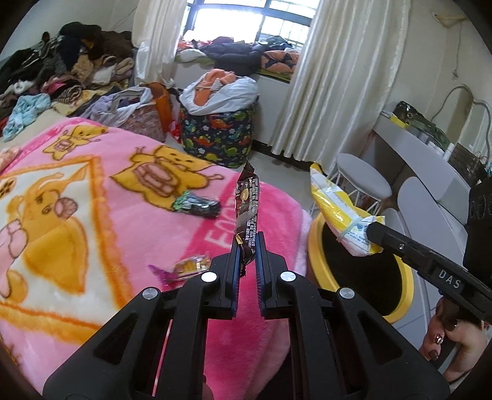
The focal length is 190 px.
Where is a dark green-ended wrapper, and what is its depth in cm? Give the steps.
Pixel: (197, 206)
Endpoints: (175, 199), (220, 209)
Span in the image = √((220 - 175)² + (209 - 199)²) = 46 px
True span ≈ 7.9 cm
Depth = focal length · true span / span in the image = 190 · 7.9 / 46 = 32.6 cm
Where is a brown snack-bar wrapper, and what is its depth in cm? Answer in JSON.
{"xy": [246, 200], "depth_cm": 12.7}
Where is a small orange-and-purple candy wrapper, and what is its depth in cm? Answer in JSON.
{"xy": [184, 267], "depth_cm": 21.6}
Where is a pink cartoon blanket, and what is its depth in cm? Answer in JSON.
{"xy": [92, 190], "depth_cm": 25.7}
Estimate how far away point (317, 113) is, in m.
1.168
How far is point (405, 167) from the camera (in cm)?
112.9
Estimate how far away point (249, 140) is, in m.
1.298
